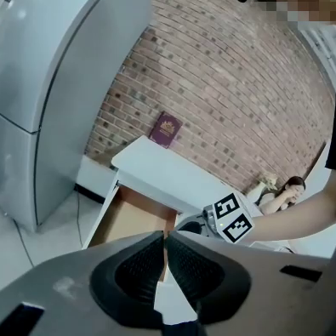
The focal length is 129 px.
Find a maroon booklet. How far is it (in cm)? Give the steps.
Location: (165, 130)
Endpoints: (155, 124), (176, 135)
Size in pixels = √((176 − 155)² + (135 − 124)²) = 24 px
Physical size ≈ 16.0 cm
Depth = focal length × physical size ÷ size in pixels = 129 × 16.0 ÷ 24 = 86.0 cm
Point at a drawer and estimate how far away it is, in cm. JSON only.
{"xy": [130, 217], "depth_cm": 54.0}
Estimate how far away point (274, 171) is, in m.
1.021
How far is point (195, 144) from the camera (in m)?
0.929
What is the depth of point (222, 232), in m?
0.222
